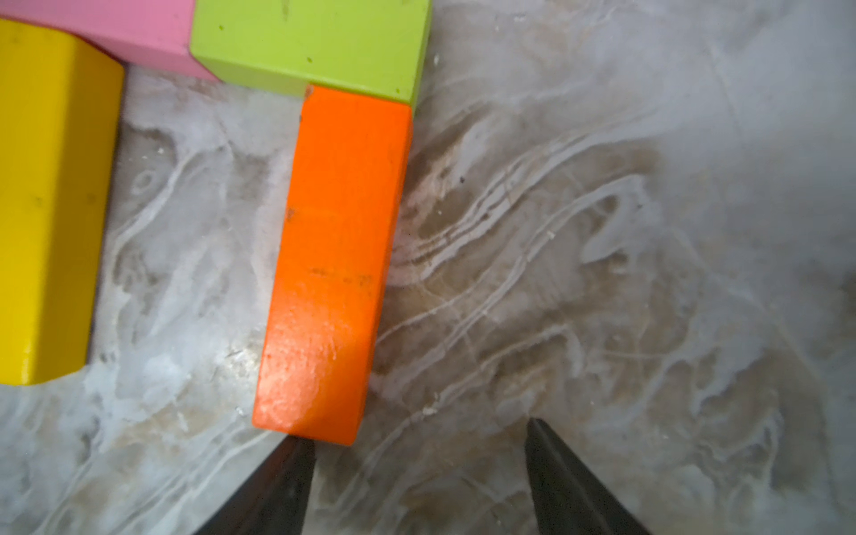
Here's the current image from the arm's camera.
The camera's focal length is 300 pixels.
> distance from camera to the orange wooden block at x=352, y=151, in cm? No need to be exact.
Approx. 8cm.
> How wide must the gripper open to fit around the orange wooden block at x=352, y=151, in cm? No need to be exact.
Approx. 3cm.
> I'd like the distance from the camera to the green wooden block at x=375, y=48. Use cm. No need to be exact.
Approx. 8cm.
